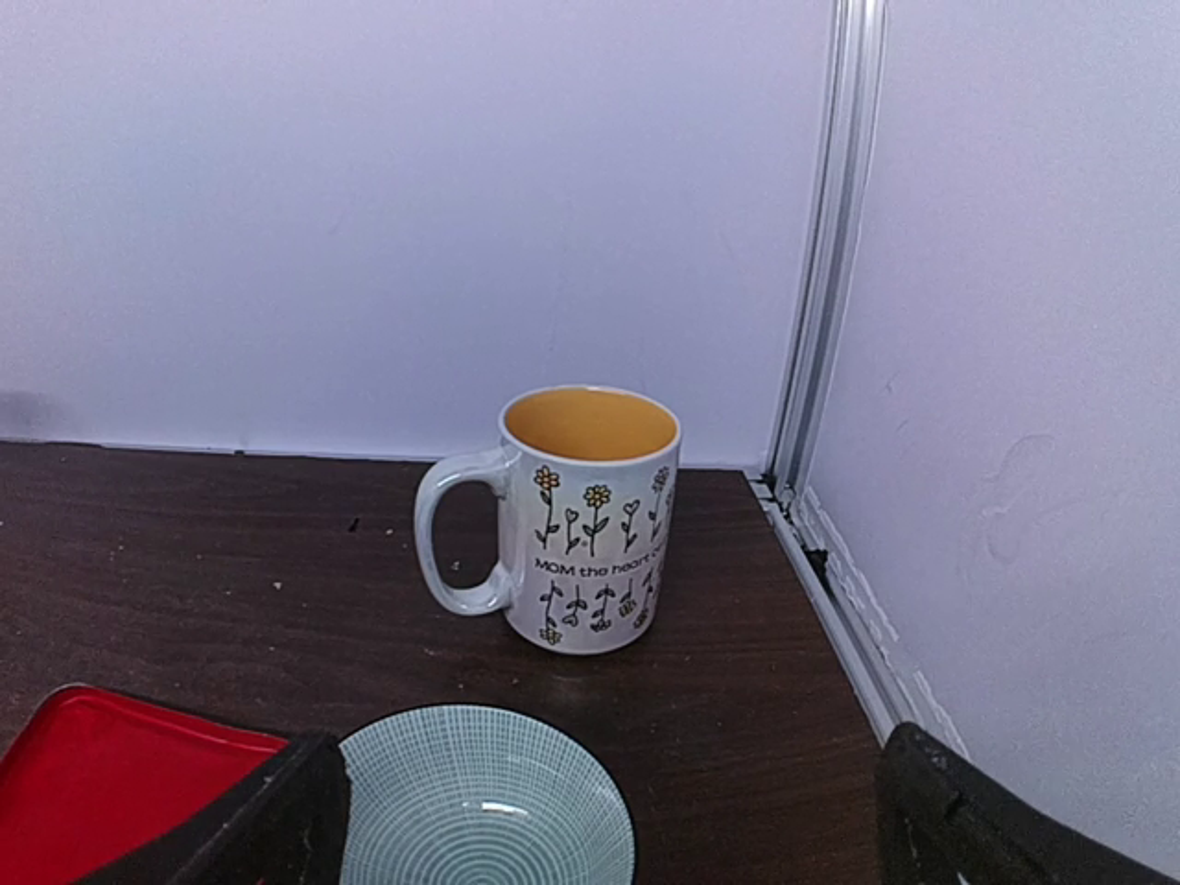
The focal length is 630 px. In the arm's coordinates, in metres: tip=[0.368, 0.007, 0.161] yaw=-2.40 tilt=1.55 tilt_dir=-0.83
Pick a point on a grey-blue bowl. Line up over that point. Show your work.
Grey-blue bowl: pixel (482, 812)
Going straight down, the gripper lands: below the image
Error right in the image ≈ -0.039 m
Error up in the image ≈ 0.066 m
Image right, in the arm's axes = (cos(yaw), sin(yaw)) = (cos(-2.40), sin(-2.40)) = (-0.737, -0.675)
Image up, in the arm's axes = (-sin(yaw), cos(yaw)) = (0.675, -0.737)
Move = error right × image right + error up × image up = -0.039 × (-0.737, -0.675) + 0.066 × (0.675, -0.737) = (0.073, -0.022) m
New position = tip + move = (0.368, 0.007) + (0.073, -0.022) = (0.441, -0.015) m
Distance to move = √(0.073² + (-0.022)²) = 0.076 m
Lined up to begin with (within 0.02 m)? 0.076 ≥ 0.02, so no
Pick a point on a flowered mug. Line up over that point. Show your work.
Flowered mug: pixel (587, 517)
Going straight down, the gripper lands: below the image
Error right in the image ≈ -0.005 m
Error up in the image ≈ 0.170 m
Image right, in the arm's axes = (cos(yaw), sin(yaw)) = (cos(-2.40), sin(-2.40)) = (-0.737, -0.675)
Image up, in the arm's axes = (-sin(yaw), cos(yaw)) = (0.675, -0.737)
Move = error right × image right + error up × image up = -0.005 × (-0.737, -0.675) + 0.170 × (0.675, -0.737) = (0.118, -0.122) m
New position = tip + move = (0.368, 0.007) + (0.118, -0.122) = (0.486, -0.115) m
Distance to move = √(0.118² + (-0.122)²) = 0.170 m
Lined up to begin with (within 0.02 m)? 0.170 ≥ 0.02, so no
